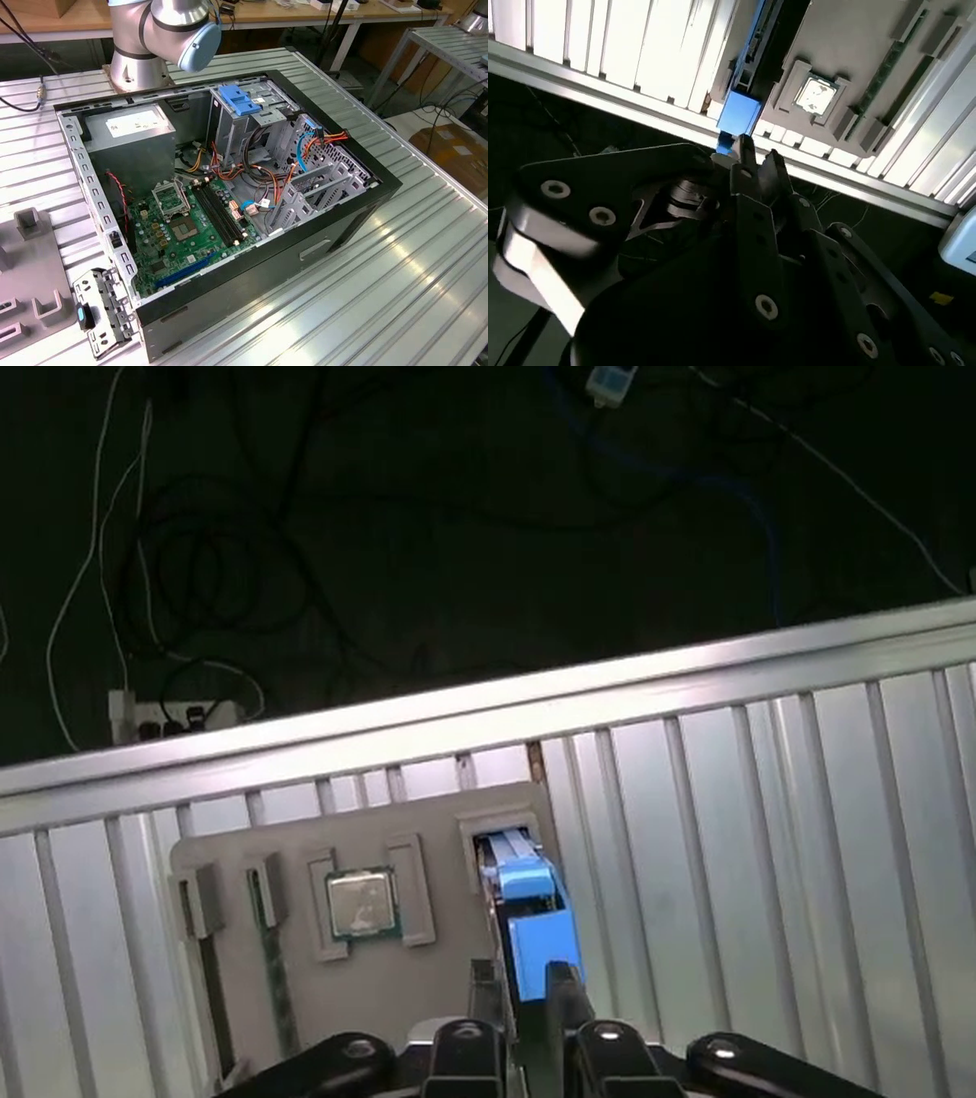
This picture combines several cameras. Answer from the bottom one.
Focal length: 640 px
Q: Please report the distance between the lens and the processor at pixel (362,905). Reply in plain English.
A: The processor at pixel (362,905) sits 13.3in from the camera.
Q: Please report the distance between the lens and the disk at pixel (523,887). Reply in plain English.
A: The disk at pixel (523,887) sits 8.0in from the camera.
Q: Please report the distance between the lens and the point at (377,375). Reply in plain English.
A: The point at (377,375) sits 47.1in from the camera.
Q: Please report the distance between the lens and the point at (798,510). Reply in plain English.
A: The point at (798,510) sits 48.1in from the camera.
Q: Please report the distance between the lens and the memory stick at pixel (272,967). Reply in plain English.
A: The memory stick at pixel (272,967) sits 13.0in from the camera.
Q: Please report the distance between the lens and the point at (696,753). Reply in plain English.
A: The point at (696,753) sits 14.3in from the camera.
